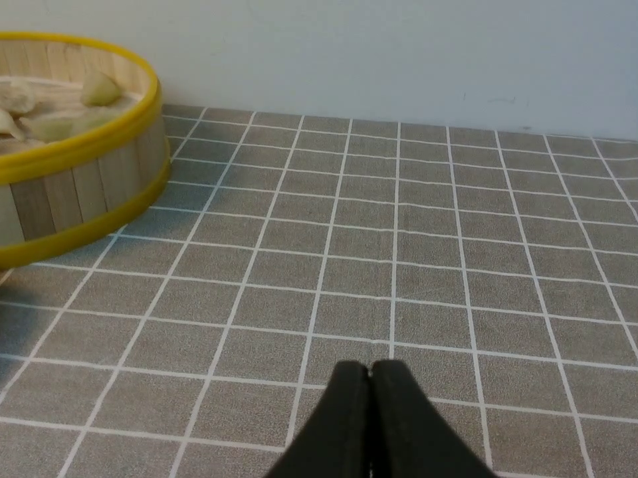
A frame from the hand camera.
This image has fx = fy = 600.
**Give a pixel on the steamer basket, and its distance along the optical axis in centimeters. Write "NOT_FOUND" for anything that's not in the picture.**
x=33, y=206, 33 cm

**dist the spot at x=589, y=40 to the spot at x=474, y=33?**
9 cm.

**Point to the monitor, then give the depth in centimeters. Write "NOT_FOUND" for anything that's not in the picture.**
NOT_FOUND

